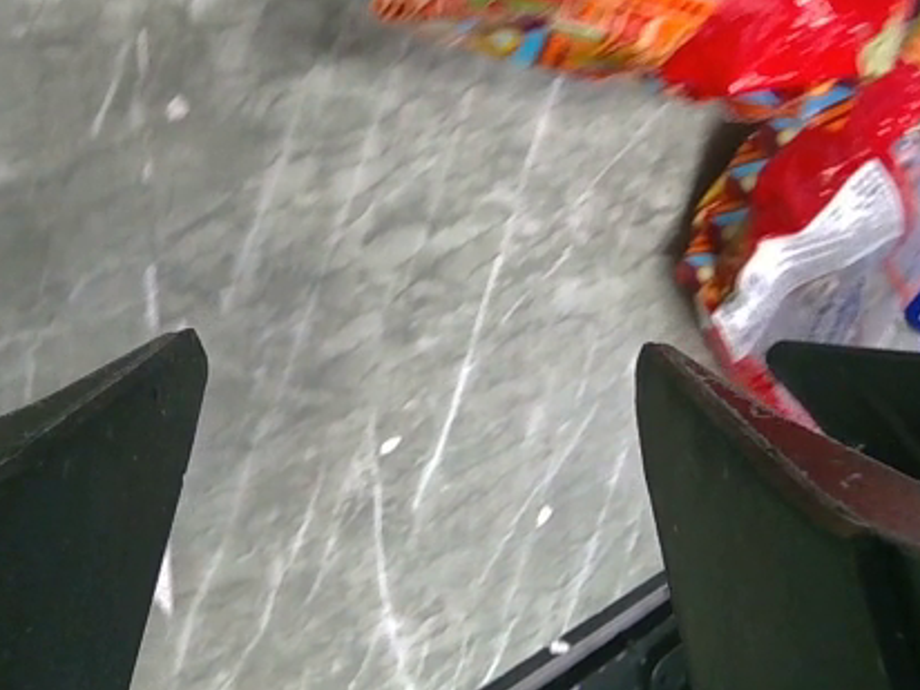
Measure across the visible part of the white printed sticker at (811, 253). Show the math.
True size ≈ 9.8 cm
Endpoints: (715, 328), (897, 187)
Size in pixels = √((897 - 715)² + (328 - 187)²) = 230 px
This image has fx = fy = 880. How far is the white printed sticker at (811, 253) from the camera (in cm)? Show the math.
Depth = focal length · true size / size in pixels = 880 · 9.8 / 230 = 37.5 cm
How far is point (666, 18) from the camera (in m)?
0.22
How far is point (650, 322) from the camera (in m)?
0.41
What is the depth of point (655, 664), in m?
0.47
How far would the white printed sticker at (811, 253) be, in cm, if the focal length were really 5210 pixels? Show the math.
Depth = focal length · true size / size in pixels = 5210 · 9.8 / 230 = 222.0 cm
